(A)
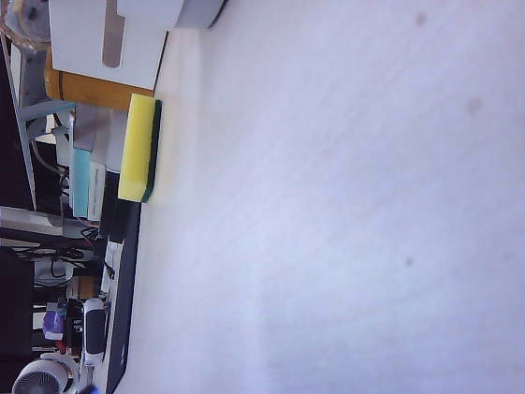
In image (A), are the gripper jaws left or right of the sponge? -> Right.
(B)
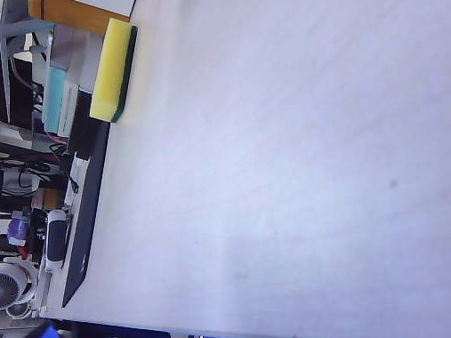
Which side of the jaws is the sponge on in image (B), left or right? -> Left.
